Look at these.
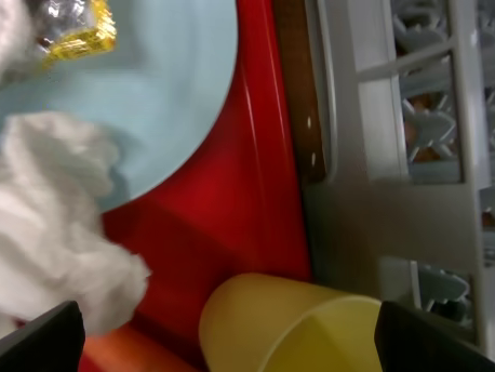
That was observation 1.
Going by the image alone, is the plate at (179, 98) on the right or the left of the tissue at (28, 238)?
Right.
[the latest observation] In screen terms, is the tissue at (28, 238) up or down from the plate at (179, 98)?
Down.
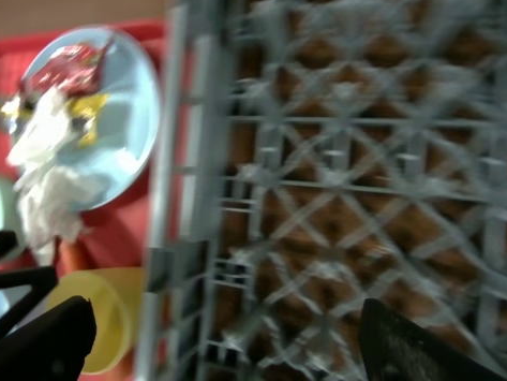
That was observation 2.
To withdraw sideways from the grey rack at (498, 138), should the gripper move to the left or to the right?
Left.
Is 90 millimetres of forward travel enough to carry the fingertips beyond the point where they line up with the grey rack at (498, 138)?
No.
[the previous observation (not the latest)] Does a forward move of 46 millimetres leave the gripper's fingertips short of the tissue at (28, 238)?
No.
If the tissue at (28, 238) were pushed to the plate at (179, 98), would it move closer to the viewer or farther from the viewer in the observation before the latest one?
Farther.
